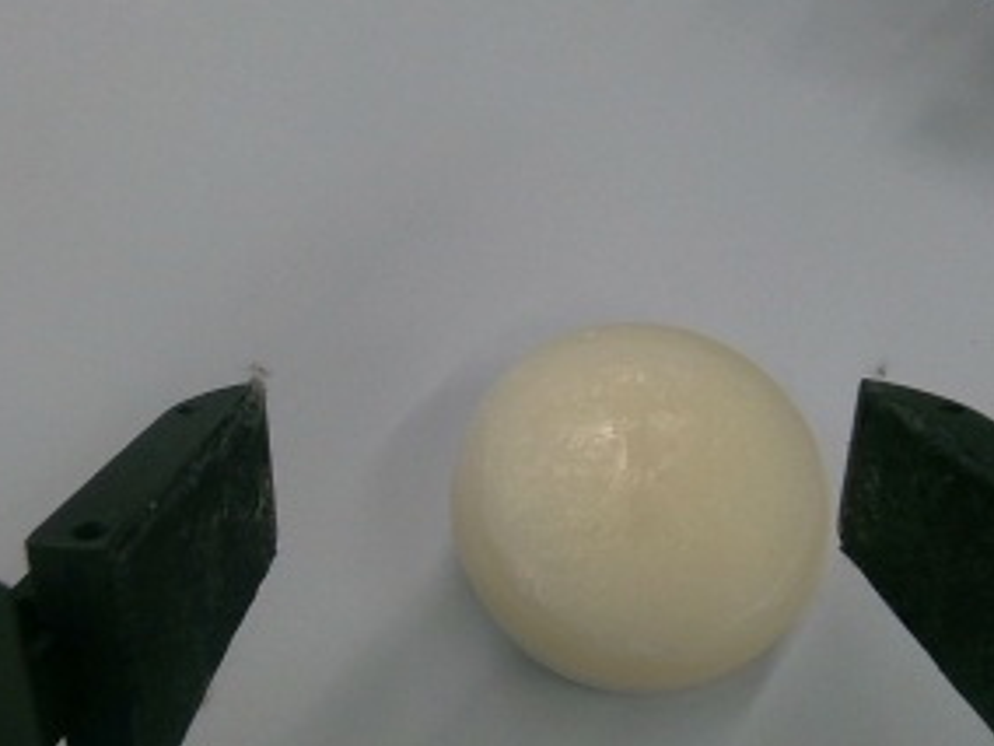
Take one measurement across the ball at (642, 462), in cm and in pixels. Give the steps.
Physical size ≈ 6.6 cm
Edges: (642, 323), (642, 691)
Apparent size = 691 - 323 = 368 px
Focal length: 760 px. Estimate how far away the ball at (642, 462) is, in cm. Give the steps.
Depth = focal length * physical size / apparent size = 760 * 6.6 / 368 = 13.6 cm
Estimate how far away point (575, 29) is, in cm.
23.7
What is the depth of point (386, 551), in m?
0.159
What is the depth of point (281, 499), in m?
0.166
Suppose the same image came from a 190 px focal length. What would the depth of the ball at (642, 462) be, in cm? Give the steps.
Depth = focal length * physical size / apparent size = 190 * 6.6 / 368 = 3.4 cm
